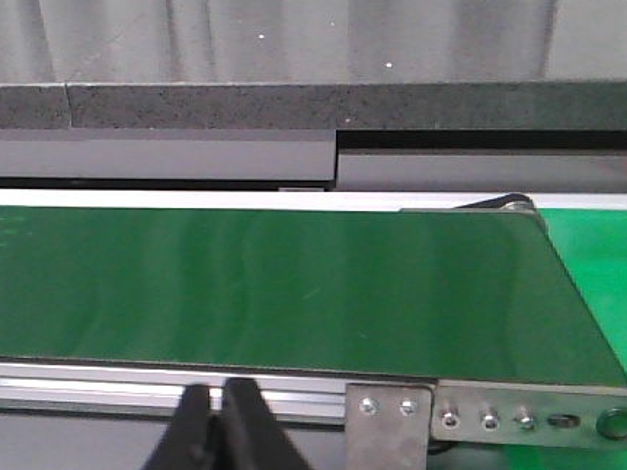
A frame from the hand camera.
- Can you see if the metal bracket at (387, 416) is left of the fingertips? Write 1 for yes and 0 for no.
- 0
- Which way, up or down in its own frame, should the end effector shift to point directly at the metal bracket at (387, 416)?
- down
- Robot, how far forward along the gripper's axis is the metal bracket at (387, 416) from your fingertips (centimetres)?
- 15.2 centimetres
